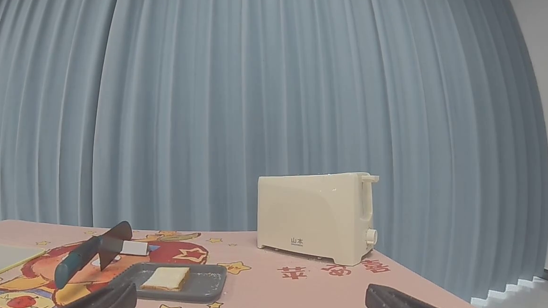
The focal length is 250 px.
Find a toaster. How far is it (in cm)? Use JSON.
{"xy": [320, 215], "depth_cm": 42.9}
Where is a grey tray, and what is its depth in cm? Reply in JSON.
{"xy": [204, 283], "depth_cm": 33.3}
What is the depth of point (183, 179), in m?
1.220
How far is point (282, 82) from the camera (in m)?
1.229
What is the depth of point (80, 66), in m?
1.240
